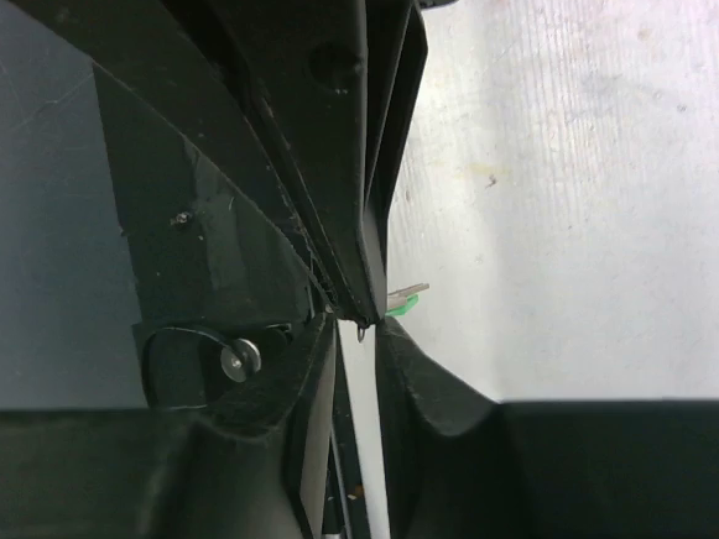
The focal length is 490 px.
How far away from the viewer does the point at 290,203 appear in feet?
0.329

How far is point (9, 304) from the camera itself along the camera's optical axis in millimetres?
398

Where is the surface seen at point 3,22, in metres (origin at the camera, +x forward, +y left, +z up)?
(0.371, 0.274, 0.190)

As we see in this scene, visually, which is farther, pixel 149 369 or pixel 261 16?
pixel 149 369

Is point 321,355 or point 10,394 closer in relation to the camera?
point 321,355

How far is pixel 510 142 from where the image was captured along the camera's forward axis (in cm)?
27.3

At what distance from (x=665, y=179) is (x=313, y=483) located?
254mm

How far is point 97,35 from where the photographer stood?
6.8cm

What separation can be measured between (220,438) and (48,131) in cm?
41.5

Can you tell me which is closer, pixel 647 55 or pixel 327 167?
pixel 327 167

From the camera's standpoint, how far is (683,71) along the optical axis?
24.5 cm

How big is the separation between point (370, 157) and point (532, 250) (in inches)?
7.53

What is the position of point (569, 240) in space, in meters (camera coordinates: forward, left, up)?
(0.269, -0.117, 0.016)

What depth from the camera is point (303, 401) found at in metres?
0.082

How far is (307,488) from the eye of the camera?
0.073 metres

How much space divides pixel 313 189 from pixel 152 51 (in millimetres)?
37

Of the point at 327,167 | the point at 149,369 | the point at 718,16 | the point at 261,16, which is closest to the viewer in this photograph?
the point at 261,16

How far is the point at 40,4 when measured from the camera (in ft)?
0.207

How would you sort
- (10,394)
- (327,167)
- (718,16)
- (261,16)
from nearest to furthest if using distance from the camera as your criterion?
1. (261,16)
2. (327,167)
3. (718,16)
4. (10,394)

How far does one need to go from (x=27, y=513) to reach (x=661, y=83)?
0.303 m

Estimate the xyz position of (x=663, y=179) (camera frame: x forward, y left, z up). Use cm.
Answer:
(25.3, -16.0, 4.7)

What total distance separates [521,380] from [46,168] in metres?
0.375

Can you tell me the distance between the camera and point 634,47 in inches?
9.86
